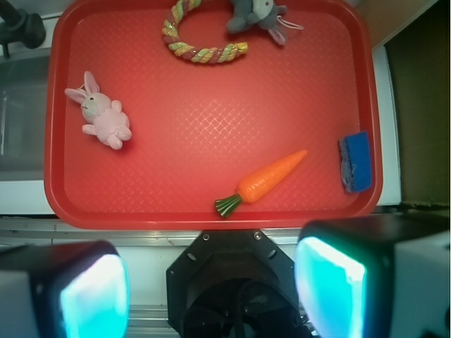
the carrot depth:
263 millimeters
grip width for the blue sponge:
33 millimeters
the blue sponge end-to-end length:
67 millimeters
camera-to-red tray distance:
280 millimeters
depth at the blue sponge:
262 millimeters
